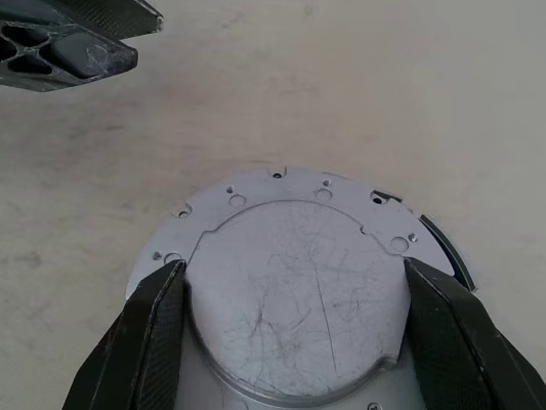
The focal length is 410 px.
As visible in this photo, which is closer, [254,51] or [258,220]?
[258,220]

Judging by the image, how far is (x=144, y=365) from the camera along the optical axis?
68 mm

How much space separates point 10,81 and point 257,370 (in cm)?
9.7

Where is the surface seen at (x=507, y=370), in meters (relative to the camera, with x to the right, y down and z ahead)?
(0.039, 0.028, 0.068)

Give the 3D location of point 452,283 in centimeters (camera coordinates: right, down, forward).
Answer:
(3.9, 1.7, 9.0)

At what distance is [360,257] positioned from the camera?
105 mm

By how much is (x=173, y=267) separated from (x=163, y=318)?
0.02 m

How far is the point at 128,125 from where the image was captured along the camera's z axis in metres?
0.20

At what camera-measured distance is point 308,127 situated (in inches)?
7.85

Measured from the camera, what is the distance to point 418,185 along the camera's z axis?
174 millimetres

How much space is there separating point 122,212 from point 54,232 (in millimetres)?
28

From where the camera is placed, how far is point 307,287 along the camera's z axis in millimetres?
99

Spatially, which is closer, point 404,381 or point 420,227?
point 404,381

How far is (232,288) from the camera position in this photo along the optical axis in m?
0.10

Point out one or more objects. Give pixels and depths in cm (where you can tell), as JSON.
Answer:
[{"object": "motor housing", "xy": [443, 245]}, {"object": "lid", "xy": [297, 306], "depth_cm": 9.6}]

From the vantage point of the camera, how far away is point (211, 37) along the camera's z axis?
0.25 metres

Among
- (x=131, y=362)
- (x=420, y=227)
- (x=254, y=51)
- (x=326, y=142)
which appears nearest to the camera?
(x=131, y=362)

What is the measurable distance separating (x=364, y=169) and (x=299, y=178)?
0.215ft
